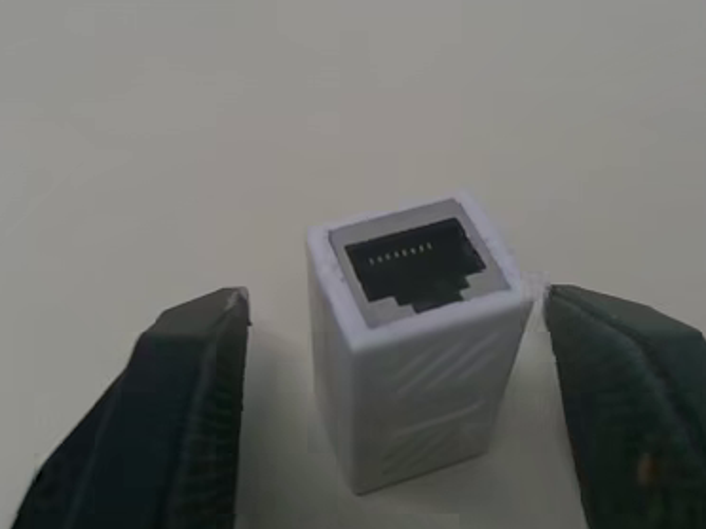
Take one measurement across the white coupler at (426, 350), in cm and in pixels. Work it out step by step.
Actual span ≈ 3.4 cm
Edge pixels: (396, 213), (451, 463)
Span in the image = √((451 − 396)² + (463 − 213)²) = 256 px
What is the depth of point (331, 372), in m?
0.091
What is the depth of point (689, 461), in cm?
6.4
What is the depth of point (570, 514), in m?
0.094
